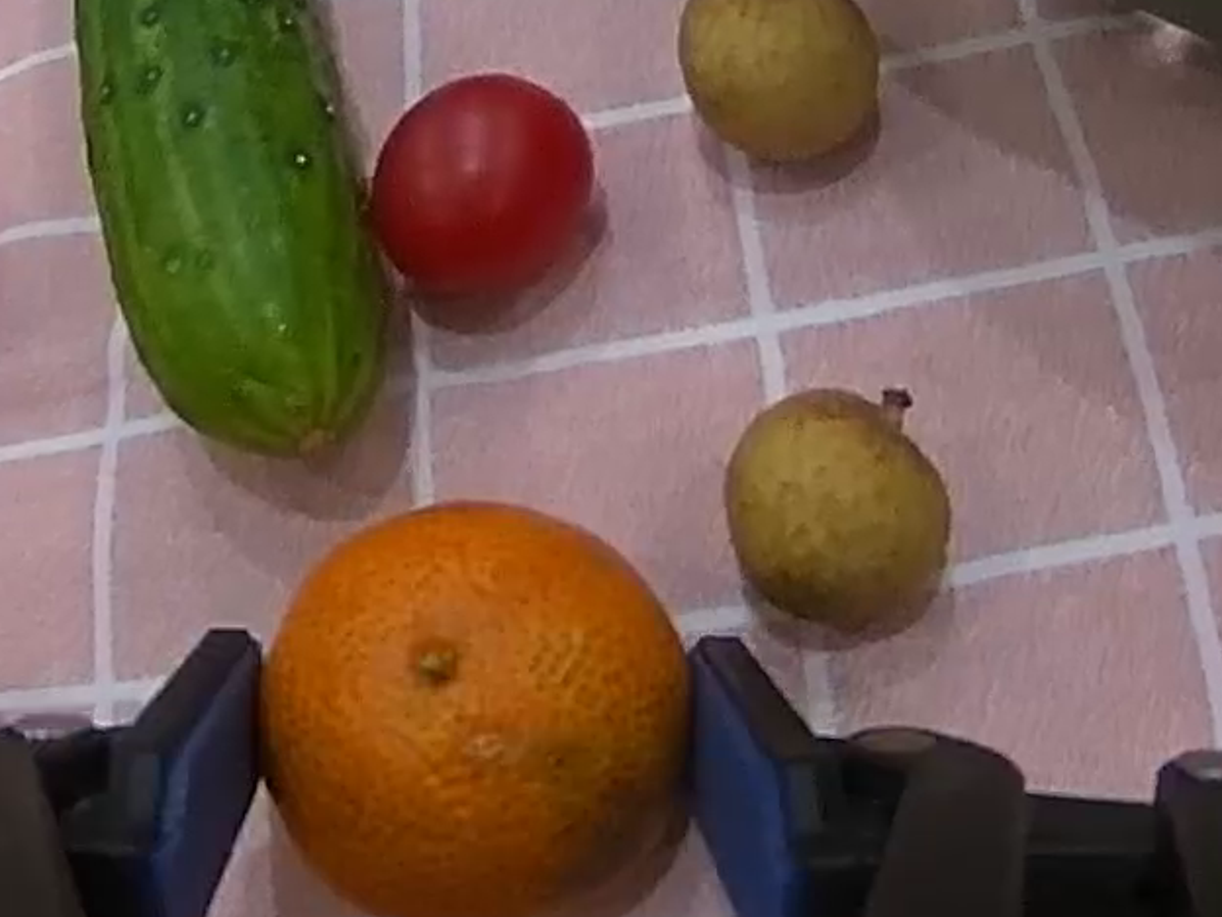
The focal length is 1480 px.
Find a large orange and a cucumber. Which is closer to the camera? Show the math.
Large orange: pixel (470, 696), depth ≈ 13.7 cm
Cucumber: pixel (253, 289), depth ≈ 17.8 cm
Comparison: 13.7 < 17.8
Closer: large orange
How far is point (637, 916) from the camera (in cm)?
15.9
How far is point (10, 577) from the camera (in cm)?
20.5
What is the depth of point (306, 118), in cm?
19.2
